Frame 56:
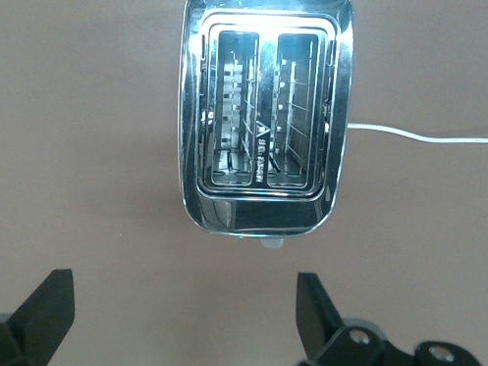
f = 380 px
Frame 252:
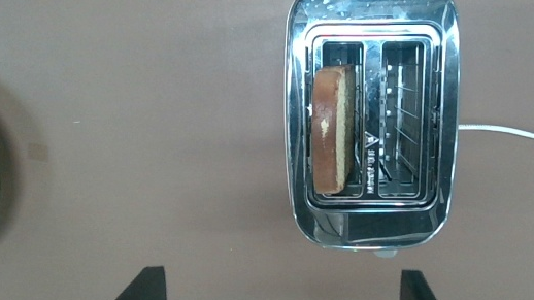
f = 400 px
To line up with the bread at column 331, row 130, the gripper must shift right.
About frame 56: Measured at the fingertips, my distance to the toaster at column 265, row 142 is 20cm.
